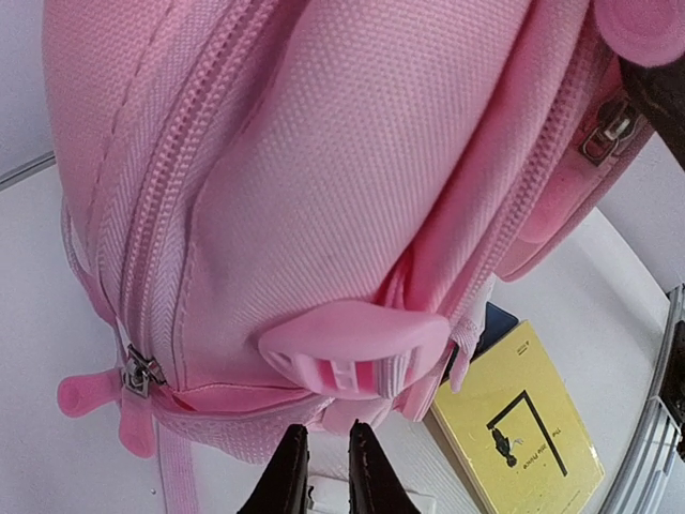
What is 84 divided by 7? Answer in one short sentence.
84 divided by 7 is 12.
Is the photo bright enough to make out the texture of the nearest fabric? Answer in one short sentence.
Yes, the lighting is bright enough to show the weave of the fabric clearly.
To center the pink strap buckle at pixel [353, 348] on the gripper's axis, what sideways and vertical motion is required in metres? Return JSON. Use signs: + is right and down.
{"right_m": 0.004, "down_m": -0.035}
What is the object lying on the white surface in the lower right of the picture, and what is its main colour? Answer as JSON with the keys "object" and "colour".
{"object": "book", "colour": "yellow"}
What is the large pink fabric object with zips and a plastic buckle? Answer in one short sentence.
It is a pink bag that looks like a backpack.
